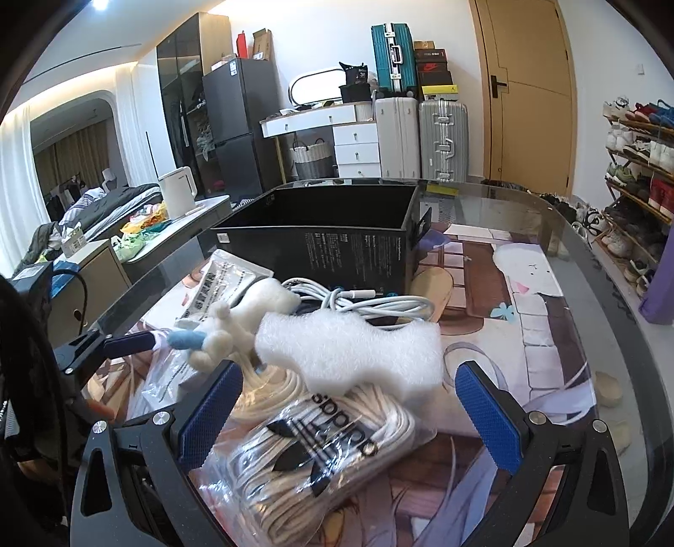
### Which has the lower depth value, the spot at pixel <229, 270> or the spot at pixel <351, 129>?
The spot at pixel <229, 270>

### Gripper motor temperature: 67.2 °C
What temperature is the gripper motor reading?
The gripper motor is reading 67.2 °C.

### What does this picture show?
A gripper with blue pads reaches over a glass-topped table holding a black box, bundled white cables and a piece of white foam, with suitcases, a fridge and a shoe rack in the room behind.

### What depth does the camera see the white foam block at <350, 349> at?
11.7 cm

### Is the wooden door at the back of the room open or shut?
Shut

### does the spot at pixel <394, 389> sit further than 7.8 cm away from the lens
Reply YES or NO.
YES

